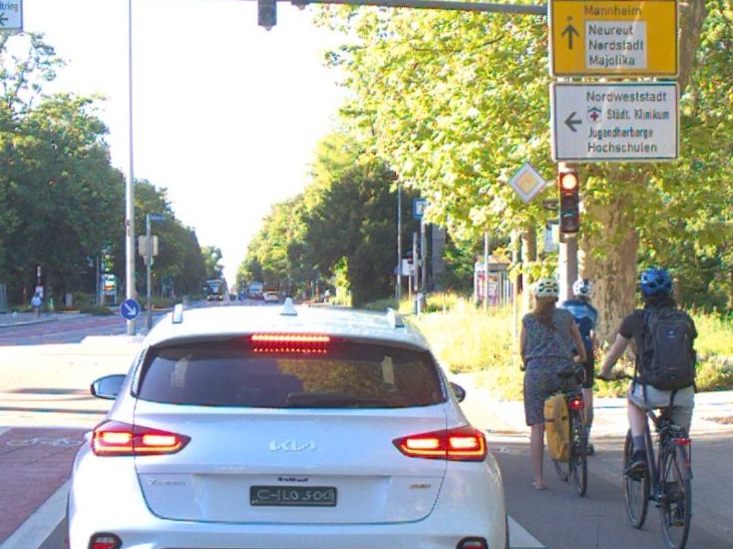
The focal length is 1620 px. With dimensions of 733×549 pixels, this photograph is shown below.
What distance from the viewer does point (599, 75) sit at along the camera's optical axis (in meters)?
22.5

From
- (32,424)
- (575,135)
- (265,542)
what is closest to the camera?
(265,542)

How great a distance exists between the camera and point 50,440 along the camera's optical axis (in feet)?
56.7

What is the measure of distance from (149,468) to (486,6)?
20.9 m

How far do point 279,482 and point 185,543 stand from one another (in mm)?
418

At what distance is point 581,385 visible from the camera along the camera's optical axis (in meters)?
13.6

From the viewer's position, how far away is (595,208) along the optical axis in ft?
78.5

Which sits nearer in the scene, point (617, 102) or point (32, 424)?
point (32, 424)

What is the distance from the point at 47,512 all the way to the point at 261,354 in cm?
564

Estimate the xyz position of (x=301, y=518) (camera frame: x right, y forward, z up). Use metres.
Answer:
(-0.25, 6.06, -0.87)

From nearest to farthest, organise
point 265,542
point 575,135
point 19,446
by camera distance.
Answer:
point 265,542 < point 19,446 < point 575,135

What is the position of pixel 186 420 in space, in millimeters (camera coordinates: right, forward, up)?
(-690, 6143, -531)

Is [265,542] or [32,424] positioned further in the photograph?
[32,424]

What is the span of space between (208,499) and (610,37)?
17313 mm

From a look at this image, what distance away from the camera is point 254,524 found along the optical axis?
6046mm

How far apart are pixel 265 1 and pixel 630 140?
5359 mm

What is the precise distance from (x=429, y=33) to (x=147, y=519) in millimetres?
22048

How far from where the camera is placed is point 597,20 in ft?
73.7

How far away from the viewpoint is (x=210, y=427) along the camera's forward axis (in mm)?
6139

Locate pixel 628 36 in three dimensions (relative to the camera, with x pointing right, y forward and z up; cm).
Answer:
(361, 2255, 313)

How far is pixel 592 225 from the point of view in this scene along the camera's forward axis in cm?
2512

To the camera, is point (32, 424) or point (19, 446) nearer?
point (19, 446)

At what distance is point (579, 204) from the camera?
26.3 metres
